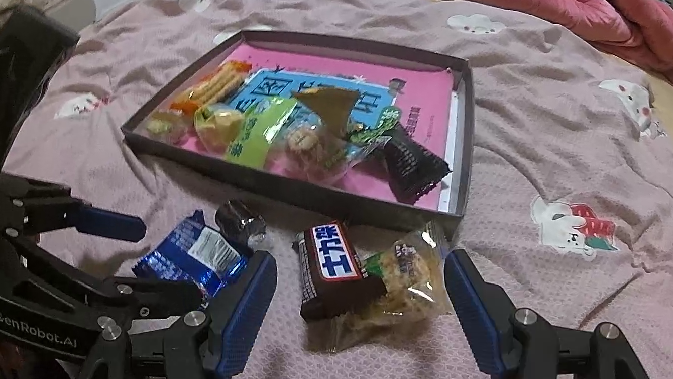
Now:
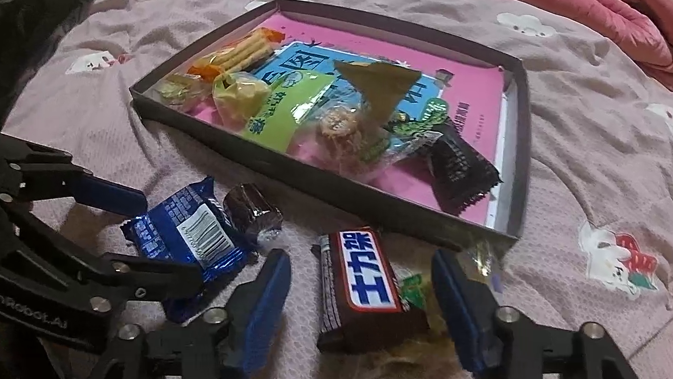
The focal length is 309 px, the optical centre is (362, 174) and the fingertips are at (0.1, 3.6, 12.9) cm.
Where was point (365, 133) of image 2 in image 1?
[326, 145]
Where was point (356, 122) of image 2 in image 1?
[317, 136]
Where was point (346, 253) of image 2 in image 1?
[317, 242]
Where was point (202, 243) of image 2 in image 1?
[213, 258]
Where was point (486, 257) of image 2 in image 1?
[434, 234]
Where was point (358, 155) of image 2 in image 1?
[321, 164]
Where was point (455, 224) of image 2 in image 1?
[408, 211]
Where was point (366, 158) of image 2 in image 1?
[328, 165]
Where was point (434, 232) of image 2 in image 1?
[392, 220]
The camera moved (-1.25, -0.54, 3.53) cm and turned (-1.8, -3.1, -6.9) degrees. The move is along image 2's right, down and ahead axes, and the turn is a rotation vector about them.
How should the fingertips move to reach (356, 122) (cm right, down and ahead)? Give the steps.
In image 1: (317, 136)
Lens distortion: small
Without the rotation = (317, 136) rotated by (1.8, 3.1, 6.9) degrees = (339, 122)
Parallax in x = 339 - 356 = -17 px
Pixels from centre = 339 - 362 = -23 px
Depth = (focal length · move right - pixels from centre · move ahead) / parallax = (309 · (-1.25) - (-23) · 3.53) / (-17) = (-386.25 - (-81.19)) / (-17) = -305.06 / (-17) = 17.9 cm
Right of the camera = (x - centre x) · depth / focal length = (356 - 362) · 17.9 / 309 = -0.3 cm
Down from the camera = (y - centre y) · depth / focal length = (122 - 174) · 17.9 / 309 = -3.0 cm
From the fingertips = (right, down, depth) - fingertips = (-0.3, -3.0, 17.9) - (0.1, 3.6, 12.9) = (-0.4, -6.6, 5.0) cm
Between the fingers? no
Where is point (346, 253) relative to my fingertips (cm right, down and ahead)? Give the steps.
In image 1: (317, 242)
Lens distortion: small
Without the rotation = (317, 242) rotated by (1.8, 3.1, 6.9) degrees = (327, 227)
Parallax in y = 227 - 253 = -26 px
Pixels from centre = 227 - 174 = 53 px
Depth = (focal length · move down - pixels from centre · move ahead) / parallax = (309 · (-0.54) - 53 · 3.53) / (-26) = (-166.86 - 187.09) / (-26) = -353.95 / (-26) = 13.6 cm
Right of the camera = (x - centre x) · depth / focal length = (346 - 362) · 13.6 / 309 = -0.7 cm
Down from the camera = (y - centre y) · depth / focal length = (253 - 174) · 13.6 / 309 = 3.5 cm
From the fingertips = (right, down, depth) - fingertips = (-0.7, 3.5, 13.6) - (0.1, 3.6, 12.9) = (-0.8, -0.1, 0.7) cm
Between the fingers? maybe
